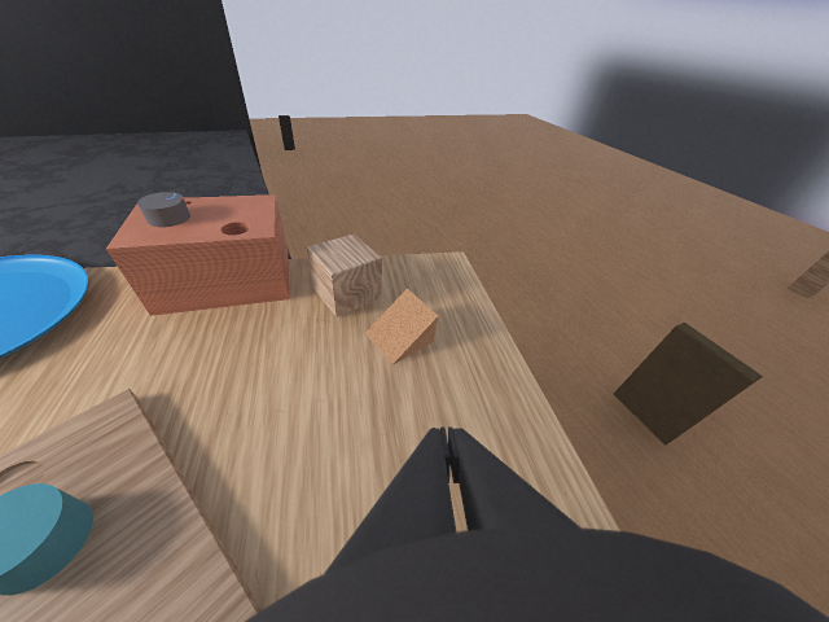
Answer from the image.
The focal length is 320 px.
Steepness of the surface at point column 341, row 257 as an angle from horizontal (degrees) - 0 deg
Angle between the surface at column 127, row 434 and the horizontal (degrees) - 0 deg
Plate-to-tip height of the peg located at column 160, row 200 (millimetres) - 16 mm
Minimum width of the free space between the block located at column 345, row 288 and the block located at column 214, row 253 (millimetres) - 23 mm
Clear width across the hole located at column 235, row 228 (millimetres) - 22 mm
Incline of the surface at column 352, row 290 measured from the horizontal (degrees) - 90 deg
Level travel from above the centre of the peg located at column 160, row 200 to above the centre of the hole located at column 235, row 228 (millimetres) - 59 mm
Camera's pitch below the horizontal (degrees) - 43 deg
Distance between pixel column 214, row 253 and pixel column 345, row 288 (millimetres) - 108 mm
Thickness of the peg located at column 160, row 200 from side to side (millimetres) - 32 mm
